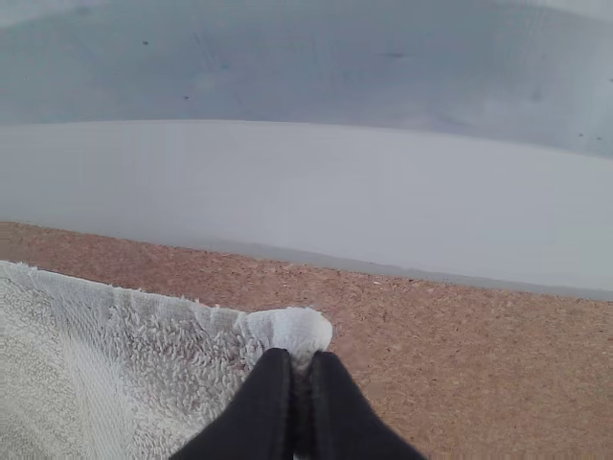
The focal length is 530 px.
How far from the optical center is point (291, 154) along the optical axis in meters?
0.199

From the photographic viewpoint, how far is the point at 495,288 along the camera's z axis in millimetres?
172

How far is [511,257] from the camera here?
174mm

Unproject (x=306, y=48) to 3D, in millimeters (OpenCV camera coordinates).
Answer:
(-3, -81, 208)

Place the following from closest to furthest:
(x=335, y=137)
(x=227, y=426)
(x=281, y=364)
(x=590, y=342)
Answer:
(x=227, y=426) → (x=281, y=364) → (x=590, y=342) → (x=335, y=137)

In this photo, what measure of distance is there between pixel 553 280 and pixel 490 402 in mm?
48

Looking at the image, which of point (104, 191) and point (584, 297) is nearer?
point (584, 297)

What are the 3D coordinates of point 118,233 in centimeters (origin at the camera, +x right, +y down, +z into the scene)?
(-8.0, -0.4, 20.4)

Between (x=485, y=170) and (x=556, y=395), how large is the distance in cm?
8.6

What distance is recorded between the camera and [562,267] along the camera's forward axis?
0.554 ft

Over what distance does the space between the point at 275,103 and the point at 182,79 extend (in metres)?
0.048

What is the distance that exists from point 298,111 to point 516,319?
0.114m

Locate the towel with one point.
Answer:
(145, 364)

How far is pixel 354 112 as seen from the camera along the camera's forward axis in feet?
0.651

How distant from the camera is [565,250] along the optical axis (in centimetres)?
17.0

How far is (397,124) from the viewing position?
0.194 m

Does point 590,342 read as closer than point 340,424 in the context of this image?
No

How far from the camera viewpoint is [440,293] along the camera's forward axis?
173 millimetres
